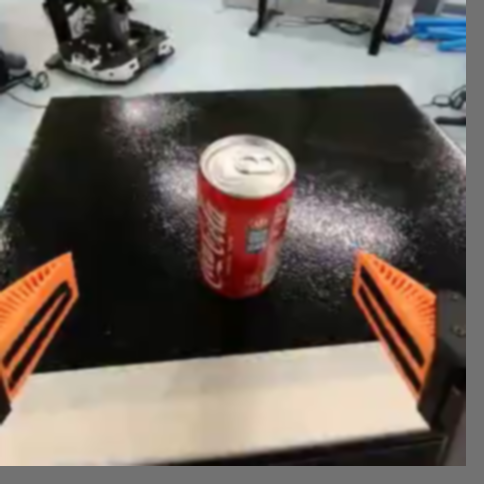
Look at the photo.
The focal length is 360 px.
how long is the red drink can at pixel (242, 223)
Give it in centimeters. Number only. 11.2
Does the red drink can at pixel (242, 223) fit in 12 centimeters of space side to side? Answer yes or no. Yes
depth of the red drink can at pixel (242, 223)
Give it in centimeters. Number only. 20.4
